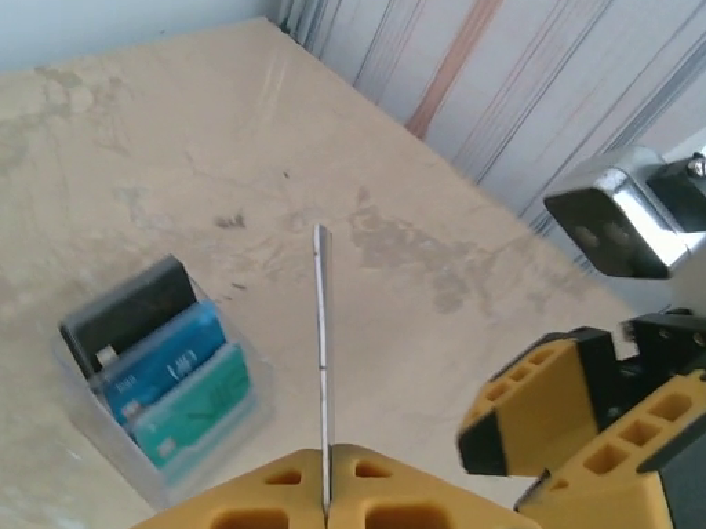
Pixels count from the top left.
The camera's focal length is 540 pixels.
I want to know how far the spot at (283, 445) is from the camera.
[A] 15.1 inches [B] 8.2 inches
[A] 15.1 inches
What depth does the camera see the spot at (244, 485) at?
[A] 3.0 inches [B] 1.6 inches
[A] 3.0 inches
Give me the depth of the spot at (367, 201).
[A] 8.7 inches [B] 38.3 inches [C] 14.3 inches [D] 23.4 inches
[D] 23.4 inches
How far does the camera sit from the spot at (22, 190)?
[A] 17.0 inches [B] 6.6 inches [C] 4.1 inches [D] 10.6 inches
[A] 17.0 inches
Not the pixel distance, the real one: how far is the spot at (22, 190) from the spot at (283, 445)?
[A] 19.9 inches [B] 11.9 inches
[B] 11.9 inches
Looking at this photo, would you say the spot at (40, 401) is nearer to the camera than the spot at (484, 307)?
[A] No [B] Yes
[B] Yes
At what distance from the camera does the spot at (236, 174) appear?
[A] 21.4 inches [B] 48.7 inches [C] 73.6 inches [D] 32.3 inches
[A] 21.4 inches
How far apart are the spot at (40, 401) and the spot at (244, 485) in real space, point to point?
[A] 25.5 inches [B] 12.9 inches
[B] 12.9 inches
